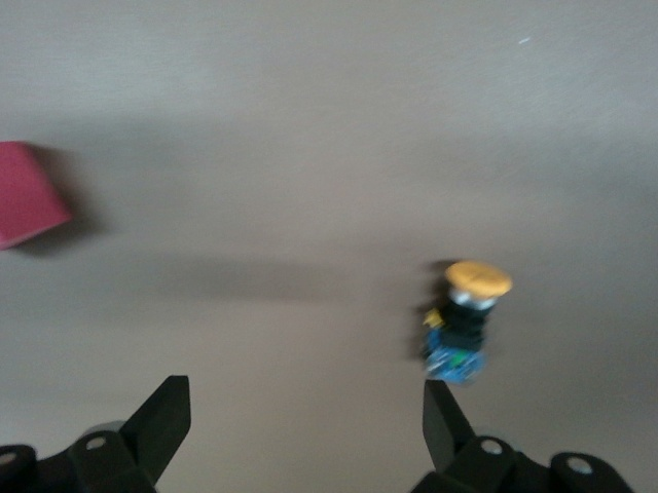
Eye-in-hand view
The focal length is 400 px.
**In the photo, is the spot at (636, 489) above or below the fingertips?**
Below

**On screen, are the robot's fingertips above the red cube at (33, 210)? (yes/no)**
No

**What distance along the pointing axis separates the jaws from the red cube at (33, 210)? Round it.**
0.09m

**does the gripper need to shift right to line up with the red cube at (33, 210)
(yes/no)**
No

